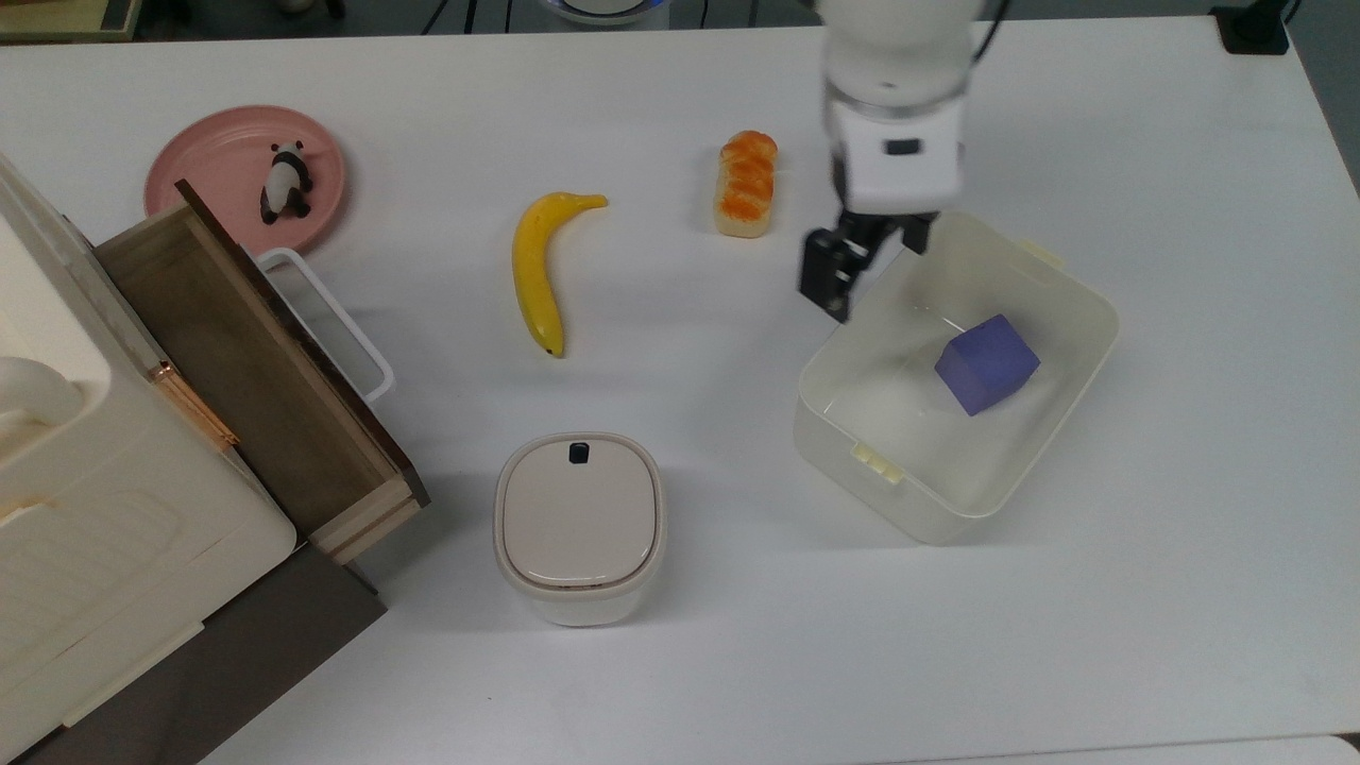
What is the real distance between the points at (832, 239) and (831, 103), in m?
0.10
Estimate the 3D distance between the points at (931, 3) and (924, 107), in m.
0.07
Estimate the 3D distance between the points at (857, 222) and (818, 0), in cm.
15.5
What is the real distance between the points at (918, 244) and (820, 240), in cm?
14.2
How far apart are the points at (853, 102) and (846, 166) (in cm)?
3.7
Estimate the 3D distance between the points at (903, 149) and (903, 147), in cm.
0.1
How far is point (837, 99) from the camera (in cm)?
56.5
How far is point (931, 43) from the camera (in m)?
0.51
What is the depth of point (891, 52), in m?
0.52
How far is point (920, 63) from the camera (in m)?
0.52
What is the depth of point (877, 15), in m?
0.50
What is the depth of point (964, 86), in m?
0.55
